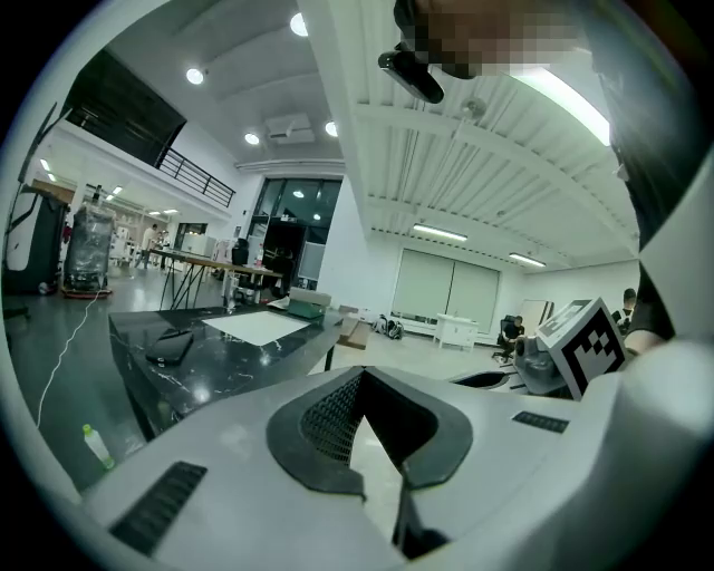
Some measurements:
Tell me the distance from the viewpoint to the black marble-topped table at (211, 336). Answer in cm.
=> About 38.0 centimeters
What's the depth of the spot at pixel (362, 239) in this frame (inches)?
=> About 205.5 inches
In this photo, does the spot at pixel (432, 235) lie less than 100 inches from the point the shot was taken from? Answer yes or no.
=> No
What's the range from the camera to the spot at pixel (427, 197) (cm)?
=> About 287.2 centimeters
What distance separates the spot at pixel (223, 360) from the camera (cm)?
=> About 29.3 centimeters
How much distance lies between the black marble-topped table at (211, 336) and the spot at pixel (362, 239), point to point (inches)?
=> About 201.8 inches
